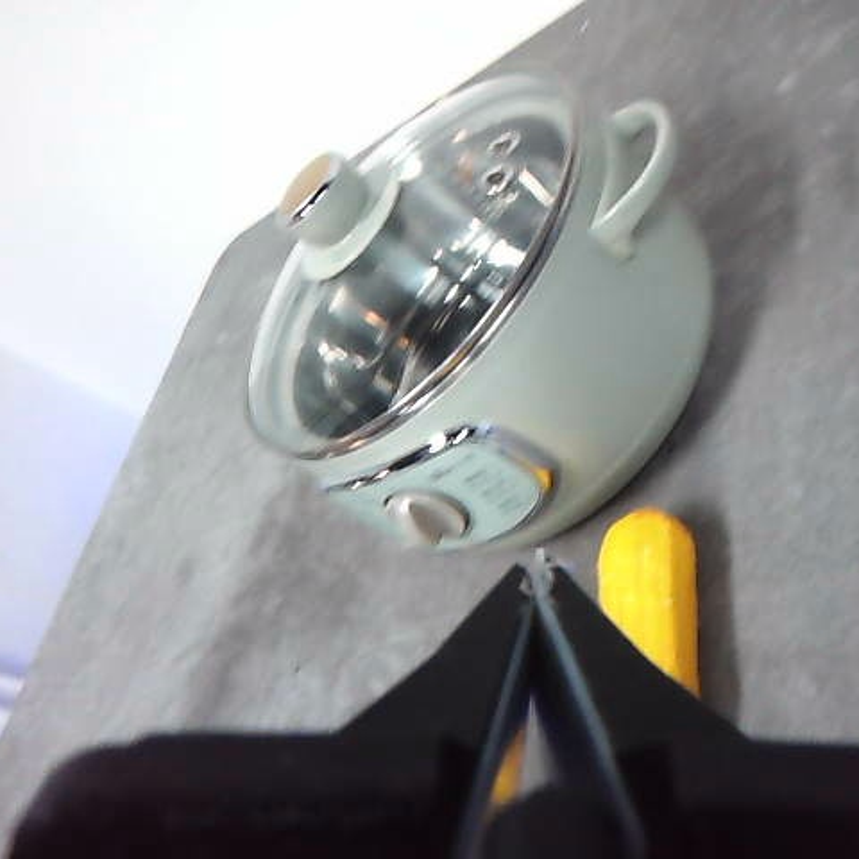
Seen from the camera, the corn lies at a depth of 0.339 m.
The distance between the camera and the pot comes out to 0.347 m.
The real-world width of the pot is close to 0.247 m.
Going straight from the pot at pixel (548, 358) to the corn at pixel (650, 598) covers 0.111 m.
